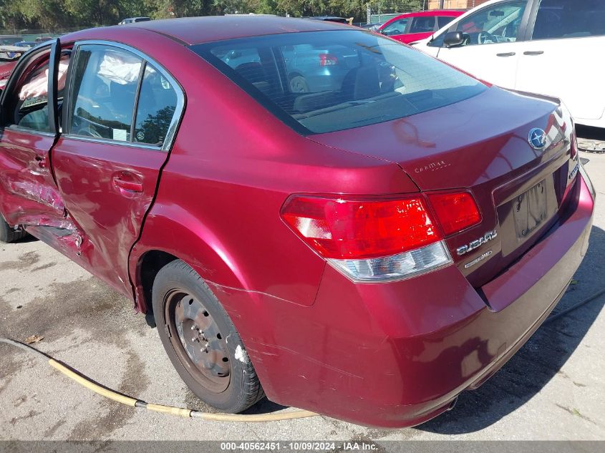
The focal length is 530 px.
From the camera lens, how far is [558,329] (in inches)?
115

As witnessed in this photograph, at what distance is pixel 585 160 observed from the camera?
3.82 meters

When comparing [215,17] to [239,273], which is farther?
[215,17]

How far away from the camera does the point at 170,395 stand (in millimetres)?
2689

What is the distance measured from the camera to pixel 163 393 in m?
2.71

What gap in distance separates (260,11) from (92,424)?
4986 cm

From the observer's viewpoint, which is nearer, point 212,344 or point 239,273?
point 239,273

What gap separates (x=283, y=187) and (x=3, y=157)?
289cm

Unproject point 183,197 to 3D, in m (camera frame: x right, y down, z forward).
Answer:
(-0.48, -0.12, 2.15)

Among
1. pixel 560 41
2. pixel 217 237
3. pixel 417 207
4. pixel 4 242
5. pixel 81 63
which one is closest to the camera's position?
pixel 417 207

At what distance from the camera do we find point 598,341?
279cm

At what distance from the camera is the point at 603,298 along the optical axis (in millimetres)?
3164

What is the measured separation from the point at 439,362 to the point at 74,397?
76.8 inches

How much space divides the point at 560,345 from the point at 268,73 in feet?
6.69

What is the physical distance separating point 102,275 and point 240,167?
156 cm

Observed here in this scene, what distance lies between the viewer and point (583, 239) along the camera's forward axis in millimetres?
2479

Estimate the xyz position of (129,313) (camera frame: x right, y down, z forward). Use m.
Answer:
(-1.14, 0.57, 3.49)

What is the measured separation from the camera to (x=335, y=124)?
6.75ft

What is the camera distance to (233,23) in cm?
279

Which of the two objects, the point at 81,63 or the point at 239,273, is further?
the point at 81,63

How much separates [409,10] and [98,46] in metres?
41.7

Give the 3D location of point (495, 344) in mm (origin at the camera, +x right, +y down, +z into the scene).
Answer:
(688, 422, 1890)

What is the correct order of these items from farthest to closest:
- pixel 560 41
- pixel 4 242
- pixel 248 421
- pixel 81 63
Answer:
1. pixel 560 41
2. pixel 4 242
3. pixel 81 63
4. pixel 248 421
